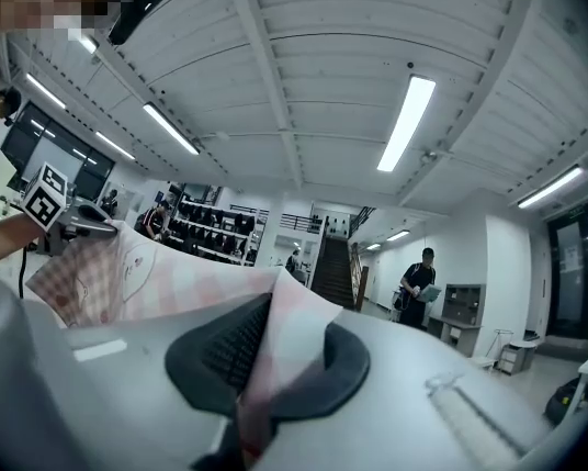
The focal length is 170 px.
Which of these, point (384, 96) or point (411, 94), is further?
point (384, 96)

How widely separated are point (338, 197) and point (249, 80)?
2495mm

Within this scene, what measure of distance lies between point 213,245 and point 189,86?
2.587 metres

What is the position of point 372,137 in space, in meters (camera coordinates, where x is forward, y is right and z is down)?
(1.766, 1.014, -1.187)

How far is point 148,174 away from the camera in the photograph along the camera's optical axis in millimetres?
3764

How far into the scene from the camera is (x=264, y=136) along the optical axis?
217.6 cm

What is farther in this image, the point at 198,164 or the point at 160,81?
the point at 198,164

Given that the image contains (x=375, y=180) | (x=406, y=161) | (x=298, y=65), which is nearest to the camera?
(x=298, y=65)

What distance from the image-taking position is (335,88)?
48.99 inches

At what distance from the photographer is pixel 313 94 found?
137.0 cm

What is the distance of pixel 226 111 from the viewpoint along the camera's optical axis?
68.37 inches

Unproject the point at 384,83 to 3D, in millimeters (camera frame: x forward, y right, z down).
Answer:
(1057, 887, -1349)

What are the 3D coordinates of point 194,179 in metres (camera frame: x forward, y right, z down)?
(3.861, -2.722, -1.494)

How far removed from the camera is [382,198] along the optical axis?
3014mm

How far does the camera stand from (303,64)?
103.7 centimetres

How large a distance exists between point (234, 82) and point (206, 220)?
2497mm

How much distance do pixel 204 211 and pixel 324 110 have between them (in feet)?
9.383

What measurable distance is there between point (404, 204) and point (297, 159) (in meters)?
2.234

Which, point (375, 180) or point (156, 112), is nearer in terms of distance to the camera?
point (156, 112)

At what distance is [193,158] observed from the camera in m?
3.124

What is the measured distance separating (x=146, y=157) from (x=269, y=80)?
4.557 meters

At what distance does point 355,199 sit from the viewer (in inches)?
122.50

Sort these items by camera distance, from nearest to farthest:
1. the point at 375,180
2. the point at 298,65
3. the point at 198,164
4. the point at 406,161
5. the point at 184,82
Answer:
the point at 298,65 < the point at 184,82 < the point at 406,161 < the point at 375,180 < the point at 198,164
